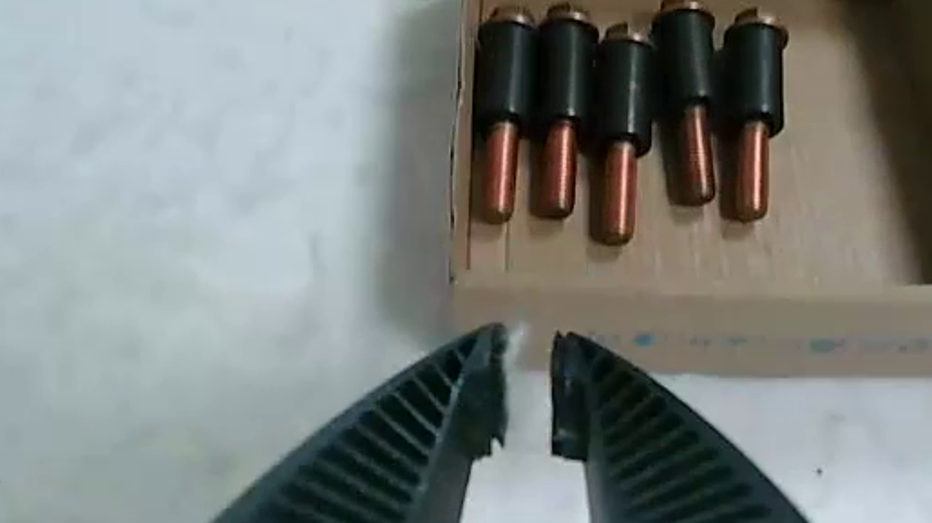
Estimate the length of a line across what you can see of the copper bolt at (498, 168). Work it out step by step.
Actual size ≈ 3.0 cm
Edges: (495, 223), (502, 124)
Apparent size = sqrt((502 - 495)^2 + (223 - 124)^2) = 99 px
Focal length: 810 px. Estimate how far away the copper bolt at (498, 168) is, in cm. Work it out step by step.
Distance = focal length * actual size / apparent size = 810 * 3.0 / 99 = 24.5 cm
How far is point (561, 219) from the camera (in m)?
0.248
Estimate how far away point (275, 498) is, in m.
0.092
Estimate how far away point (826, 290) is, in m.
0.190
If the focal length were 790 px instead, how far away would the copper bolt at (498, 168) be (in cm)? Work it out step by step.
Distance = focal length * actual size / apparent size = 790 * 3.0 / 99 = 23.9 cm
